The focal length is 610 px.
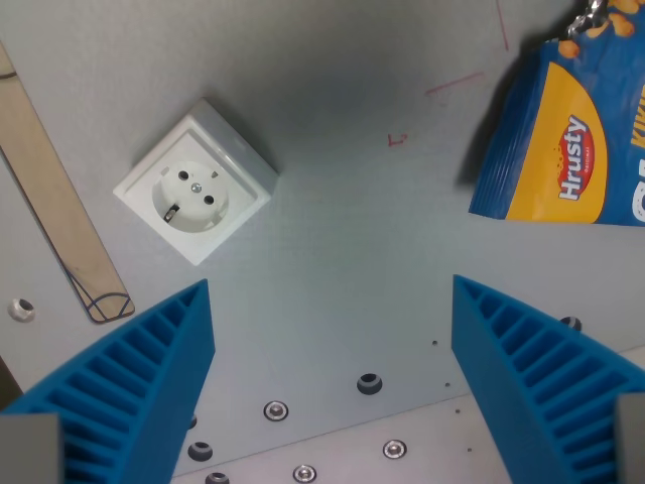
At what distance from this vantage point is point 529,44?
0.333 m

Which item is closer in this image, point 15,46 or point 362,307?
point 15,46

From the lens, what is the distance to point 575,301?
402mm

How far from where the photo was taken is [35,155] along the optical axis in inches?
13.80

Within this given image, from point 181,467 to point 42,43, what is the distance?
29.7 centimetres

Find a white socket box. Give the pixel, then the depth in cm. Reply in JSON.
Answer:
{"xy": [198, 188], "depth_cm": 32.8}

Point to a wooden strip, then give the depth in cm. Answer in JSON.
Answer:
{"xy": [52, 182], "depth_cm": 35.7}

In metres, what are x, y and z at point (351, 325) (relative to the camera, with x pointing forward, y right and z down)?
(0.404, 0.018, 0.046)

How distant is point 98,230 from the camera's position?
0.371 meters

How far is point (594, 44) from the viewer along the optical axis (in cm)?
30.2

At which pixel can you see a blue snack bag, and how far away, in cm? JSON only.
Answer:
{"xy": [567, 136], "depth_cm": 31.6}

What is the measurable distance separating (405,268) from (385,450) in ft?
0.483

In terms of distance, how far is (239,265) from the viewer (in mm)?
383

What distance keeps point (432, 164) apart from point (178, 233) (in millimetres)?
151

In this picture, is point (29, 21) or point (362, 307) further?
point (362, 307)

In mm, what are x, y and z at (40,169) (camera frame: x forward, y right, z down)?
(354, -163, -49)

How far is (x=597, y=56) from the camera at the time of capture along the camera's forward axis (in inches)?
11.93

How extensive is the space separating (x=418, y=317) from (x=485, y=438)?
0.381 ft

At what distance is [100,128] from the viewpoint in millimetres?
345
